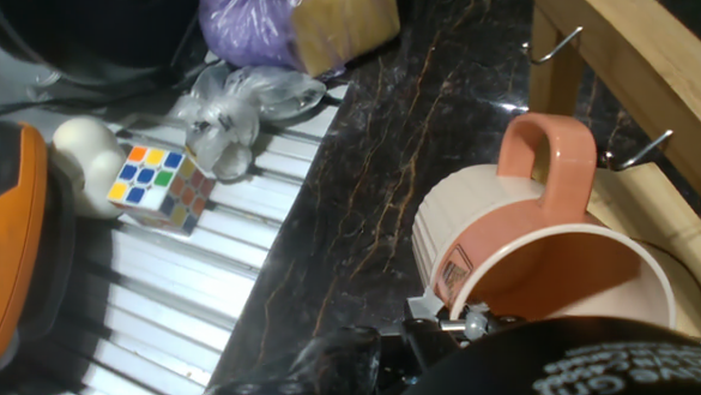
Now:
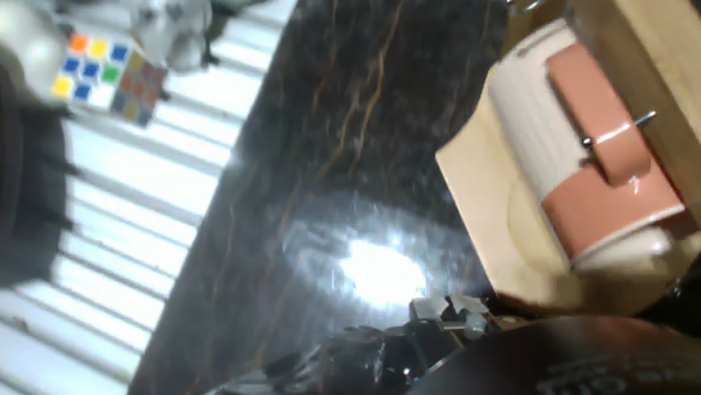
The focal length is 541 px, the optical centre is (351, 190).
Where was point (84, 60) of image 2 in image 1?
[141, 169]
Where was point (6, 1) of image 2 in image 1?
[77, 124]
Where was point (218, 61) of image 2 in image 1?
[262, 171]
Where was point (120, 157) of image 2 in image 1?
[163, 263]
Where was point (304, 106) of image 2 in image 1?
[340, 207]
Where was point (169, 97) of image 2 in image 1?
[214, 206]
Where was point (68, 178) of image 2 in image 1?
[112, 286]
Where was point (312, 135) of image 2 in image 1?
[347, 234]
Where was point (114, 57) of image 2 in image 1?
[168, 164]
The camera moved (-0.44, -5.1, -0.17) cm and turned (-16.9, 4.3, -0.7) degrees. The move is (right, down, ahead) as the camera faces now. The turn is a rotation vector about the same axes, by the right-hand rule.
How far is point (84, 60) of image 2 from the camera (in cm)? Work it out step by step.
In image 1: (141, 169)
Lens distortion: small
Without the rotation = (141, 169) rotated by (16.9, -4.3, 0.7) degrees = (80, -5)
Disparity in y = -5 − 60 = -65 px
Pixels from centre = -5 − 190 = -195 px
Depth = (focal length × move down − pixels from centre × move ahead) ÷ disparity = (541 × (-5.1) − (-195) × (-0.17)) ÷ (-65) = (-2759.1 − 33.15) ÷ (-65) = -2792.25 ÷ (-65) = 43.0 cm
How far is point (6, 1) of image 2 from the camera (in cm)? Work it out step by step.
In image 1: (77, 124)
Lens distortion: small
Without the rotation = (77, 124) rotated by (16.9, -4.3, 0.7) degrees = (-2, -61)
Disparity in y = -61 − 1 = -62 px
Pixels from centre = -61 − 190 = -251 px
Depth = (focal length × move down − pixels from centre × move ahead) ÷ disparity = (541 × (-5.1) − (-251) × (-0.17)) ÷ (-62) = (-2759.1 − 42.67) ÷ (-62) = -2801.77 ÷ (-62) = 45.2 cm
